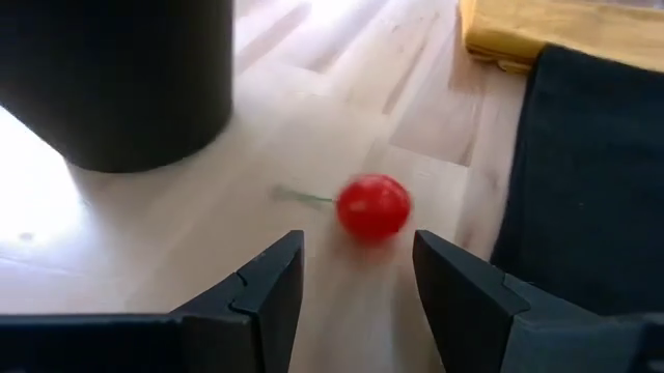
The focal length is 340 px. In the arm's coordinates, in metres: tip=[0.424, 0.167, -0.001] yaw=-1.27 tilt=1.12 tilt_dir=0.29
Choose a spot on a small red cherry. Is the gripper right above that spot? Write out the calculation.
Small red cherry: at (372, 207)
Going straight down, the gripper lands at: (363, 260)
Offset right in the image ≈ 0.003 m
Offset up in the image ≈ 0.009 m
Image right, in the arm's axes = (cos(yaw), sin(yaw)) = (cos(-1.27), sin(-1.27)) = (0.296, -0.955)
Image up, in the arm's axes = (-sin(yaw), cos(yaw)) = (0.955, 0.296)
Move = offset right × image right + offset up × image up = 0.003 × (0.296, -0.955) + 0.009 × (0.955, 0.296) = (0.009, 0.000) m
Goal = tip + move = (0.424, 0.167) + (0.009, 0.000) = (0.433, 0.167) m
Length of the move = √(0.009² + 0.000²) = 0.009 m
Lined up (within 0.02 m)? 0.009 < 0.02, so yes
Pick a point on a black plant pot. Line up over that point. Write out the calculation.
Black plant pot: at (114, 84)
Going straight down, the gripper lands at: (363, 260)
Offset right in the image ≈ -0.080 m
Offset up in the image ≈ 0.033 m
Image right, in the arm's axes = (cos(yaw), sin(yaw)) = (cos(-1.27), sin(-1.27)) = (0.296, -0.955)
Image up, in the arm's axes = (-sin(yaw), cos(yaw)) = (0.955, 0.296)
Move = offset right × image right + offset up × image up = -0.080 × (0.296, -0.955) + 0.033 × (0.955, 0.296) = (0.008, 0.086) m
Goal = tip + move = (0.424, 0.167) + (0.008, 0.086) = (0.432, 0.253) m
Length of the move = √(0.008² + 0.086²) = 0.086 m
Lined up before the move (within 0.02 m)? 0.086 ≥ 0.02, so no
